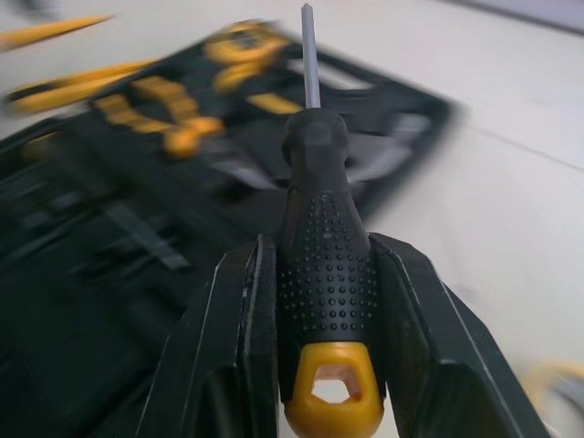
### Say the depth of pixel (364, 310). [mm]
Approximately 72 mm.

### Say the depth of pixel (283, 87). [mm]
Approximately 293 mm.

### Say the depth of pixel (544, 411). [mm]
Approximately 160 mm.

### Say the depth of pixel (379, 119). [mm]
Approximately 269 mm.

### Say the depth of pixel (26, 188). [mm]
Approximately 234 mm.

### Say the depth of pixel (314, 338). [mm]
Approximately 69 mm.

